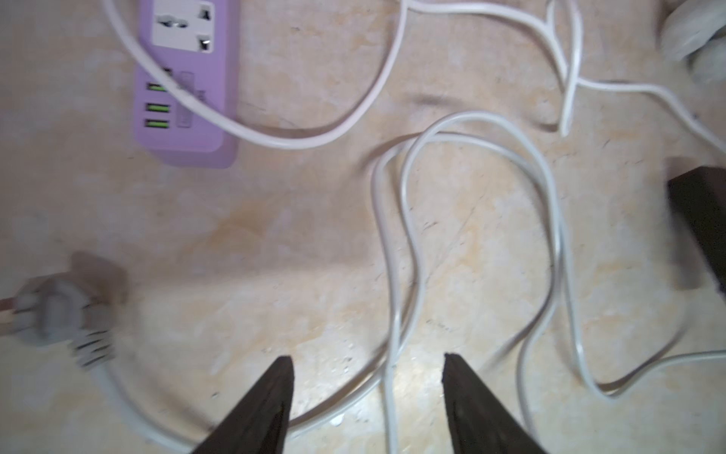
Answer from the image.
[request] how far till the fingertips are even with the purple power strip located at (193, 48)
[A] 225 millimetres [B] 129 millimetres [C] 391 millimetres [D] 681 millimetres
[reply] B
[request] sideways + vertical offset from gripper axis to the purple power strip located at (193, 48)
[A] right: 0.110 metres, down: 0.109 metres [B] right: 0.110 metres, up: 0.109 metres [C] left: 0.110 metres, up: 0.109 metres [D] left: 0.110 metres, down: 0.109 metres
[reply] C
